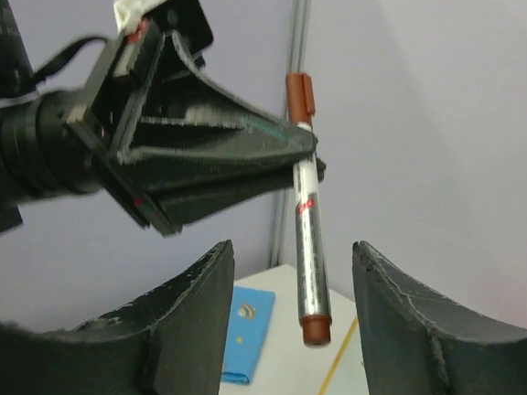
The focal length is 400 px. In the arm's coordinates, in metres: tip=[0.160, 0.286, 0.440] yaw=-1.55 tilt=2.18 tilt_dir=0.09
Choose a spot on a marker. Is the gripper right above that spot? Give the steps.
Marker: at (311, 259)
Where the gripper would land: (293, 247)
Error right in the picture ~ 0.007 m
Error up in the picture ~ -0.013 m
Picture right, in the arm's axes = (cos(yaw), sin(yaw)) = (cos(-1.55), sin(-1.55)) = (0.021, -1.000)
Picture up, in the arm's axes = (-sin(yaw), cos(yaw)) = (1.000, 0.021)
Move = error right * picture right + error up * picture up = 0.007 * (0.021, -1.000) + (-0.013) * (1.000, 0.021) = (-0.013, -0.007) m
Target = tip + move = (0.160, 0.286) + (-0.013, -0.007) = (0.147, 0.279) m
Length of the move = sqrt((-0.013)**2 + (-0.007)**2) = 0.015 m
Lined up (within 0.02 m)? 0.015 < 0.02, so yes
